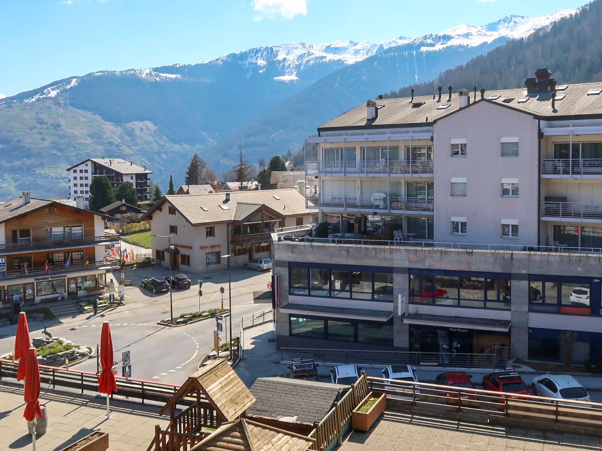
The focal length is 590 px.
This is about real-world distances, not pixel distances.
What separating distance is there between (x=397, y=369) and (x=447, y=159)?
15949 millimetres

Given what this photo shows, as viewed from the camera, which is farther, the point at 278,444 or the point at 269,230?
the point at 269,230

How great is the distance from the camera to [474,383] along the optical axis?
3265 cm

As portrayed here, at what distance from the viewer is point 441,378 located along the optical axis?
3215cm

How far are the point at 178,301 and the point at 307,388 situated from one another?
41.9 m

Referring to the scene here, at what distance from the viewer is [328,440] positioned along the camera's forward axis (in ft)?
54.5

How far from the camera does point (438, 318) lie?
1465 inches

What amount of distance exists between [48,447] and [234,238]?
53.0 m

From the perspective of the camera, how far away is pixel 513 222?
39325 millimetres

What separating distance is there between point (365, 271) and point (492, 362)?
31.6 feet

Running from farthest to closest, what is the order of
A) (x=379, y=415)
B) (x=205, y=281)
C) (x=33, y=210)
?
(x=205, y=281) → (x=33, y=210) → (x=379, y=415)

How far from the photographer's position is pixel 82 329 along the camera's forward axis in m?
49.6

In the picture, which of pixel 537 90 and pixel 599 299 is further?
pixel 537 90

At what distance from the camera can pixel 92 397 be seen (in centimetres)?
2448

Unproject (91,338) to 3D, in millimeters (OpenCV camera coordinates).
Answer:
(-16727, 8990, 47031)

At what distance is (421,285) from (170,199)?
43.3 metres

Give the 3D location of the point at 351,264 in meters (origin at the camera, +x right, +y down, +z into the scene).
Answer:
(3.40, 2.63, 39.40)

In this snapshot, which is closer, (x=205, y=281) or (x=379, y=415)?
(x=379, y=415)

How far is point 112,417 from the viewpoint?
2206cm

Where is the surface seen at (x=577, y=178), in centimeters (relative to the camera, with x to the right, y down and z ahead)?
(1766, -301, 3759)

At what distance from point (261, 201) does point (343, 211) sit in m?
33.0

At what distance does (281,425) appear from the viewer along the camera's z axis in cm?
1636

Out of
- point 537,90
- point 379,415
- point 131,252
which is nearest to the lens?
point 379,415
